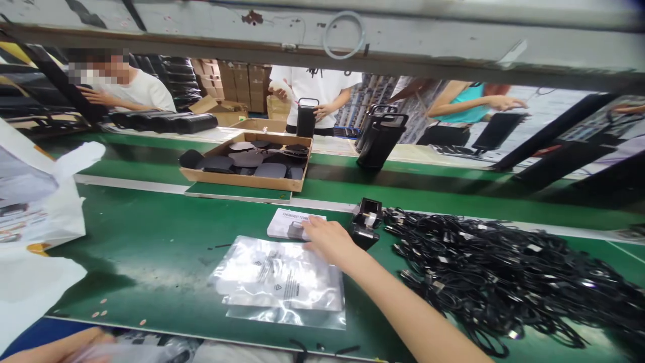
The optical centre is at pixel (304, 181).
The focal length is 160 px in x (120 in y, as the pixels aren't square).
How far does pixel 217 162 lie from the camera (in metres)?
0.48

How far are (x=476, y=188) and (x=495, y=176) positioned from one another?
0.392 feet

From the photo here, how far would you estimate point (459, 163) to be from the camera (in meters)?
0.83

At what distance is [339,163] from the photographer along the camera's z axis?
113.8cm

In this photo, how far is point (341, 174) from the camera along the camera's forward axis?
1199 millimetres

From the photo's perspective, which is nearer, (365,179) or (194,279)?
(194,279)

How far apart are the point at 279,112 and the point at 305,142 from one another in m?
1.35

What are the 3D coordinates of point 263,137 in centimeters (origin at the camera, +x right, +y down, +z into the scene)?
(-20.2, -28.6, 77.2)

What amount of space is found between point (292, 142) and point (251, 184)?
0.42 metres

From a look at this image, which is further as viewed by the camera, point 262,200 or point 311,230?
point 262,200

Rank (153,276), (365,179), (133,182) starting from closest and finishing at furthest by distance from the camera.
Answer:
(153,276), (133,182), (365,179)

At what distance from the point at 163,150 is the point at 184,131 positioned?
0.731 feet

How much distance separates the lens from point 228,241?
13.16 inches

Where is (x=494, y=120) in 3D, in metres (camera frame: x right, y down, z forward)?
(0.959, -0.410, 0.793)

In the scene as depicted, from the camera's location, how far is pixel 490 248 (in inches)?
12.39

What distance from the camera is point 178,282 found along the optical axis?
264 millimetres

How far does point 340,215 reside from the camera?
0.43m

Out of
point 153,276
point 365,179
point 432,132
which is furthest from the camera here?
point 432,132

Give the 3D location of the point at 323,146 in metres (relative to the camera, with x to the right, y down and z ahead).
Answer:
(0.102, -0.249, 0.851)

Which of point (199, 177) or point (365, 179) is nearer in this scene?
point (199, 177)

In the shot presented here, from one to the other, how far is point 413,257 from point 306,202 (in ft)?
0.96

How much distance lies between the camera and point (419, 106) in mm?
2355

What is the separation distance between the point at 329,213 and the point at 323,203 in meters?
0.05
